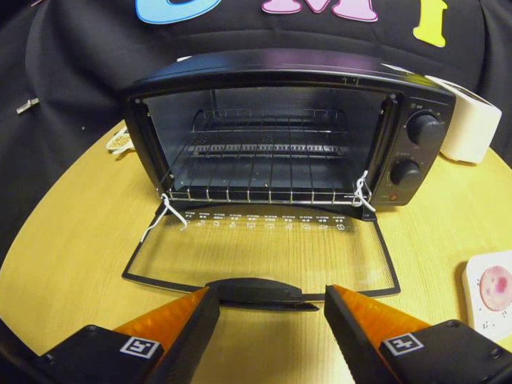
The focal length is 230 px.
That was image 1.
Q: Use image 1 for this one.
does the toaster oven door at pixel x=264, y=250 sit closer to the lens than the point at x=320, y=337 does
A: no
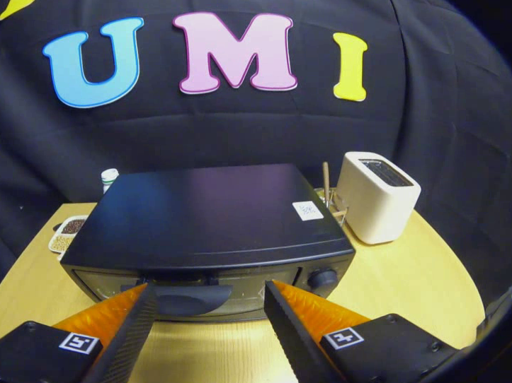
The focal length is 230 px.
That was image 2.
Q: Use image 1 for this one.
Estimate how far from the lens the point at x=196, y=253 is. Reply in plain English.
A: Relative to the camera, the point at x=196, y=253 sits at a depth of 256 millimeters.
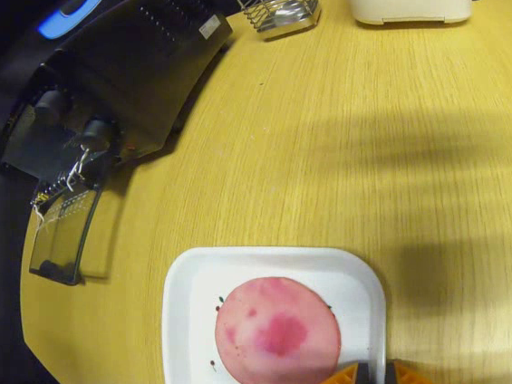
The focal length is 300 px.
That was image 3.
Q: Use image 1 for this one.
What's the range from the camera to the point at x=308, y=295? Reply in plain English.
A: The distance between the lens and the point at x=308, y=295 is 204 millimeters.
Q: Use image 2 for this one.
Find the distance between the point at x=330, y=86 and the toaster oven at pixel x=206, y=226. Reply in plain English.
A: A straight line from the point at x=330, y=86 to the toaster oven at pixel x=206, y=226 would be 759 millimeters long.
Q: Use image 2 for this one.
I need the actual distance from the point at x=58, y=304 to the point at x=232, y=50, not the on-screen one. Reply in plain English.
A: A straight line from the point at x=58, y=304 to the point at x=232, y=50 would be 866 millimeters long.
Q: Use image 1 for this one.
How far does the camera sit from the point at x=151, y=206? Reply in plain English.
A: The point at x=151, y=206 appears at a camera distance of 316 millimeters.
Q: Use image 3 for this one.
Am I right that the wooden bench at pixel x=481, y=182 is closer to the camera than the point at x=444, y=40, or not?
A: yes
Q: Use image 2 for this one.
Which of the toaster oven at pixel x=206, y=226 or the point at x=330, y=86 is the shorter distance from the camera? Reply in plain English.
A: Out of the toaster oven at pixel x=206, y=226 and the point at x=330, y=86, closest to the camera is the toaster oven at pixel x=206, y=226.
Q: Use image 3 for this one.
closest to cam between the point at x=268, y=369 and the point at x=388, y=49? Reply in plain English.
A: Of the point at x=268, y=369 and the point at x=388, y=49, nearest the camera position is the point at x=268, y=369.
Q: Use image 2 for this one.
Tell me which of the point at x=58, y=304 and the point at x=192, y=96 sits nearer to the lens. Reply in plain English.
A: Of the point at x=192, y=96 and the point at x=58, y=304, the one nearer the lens is the point at x=58, y=304.
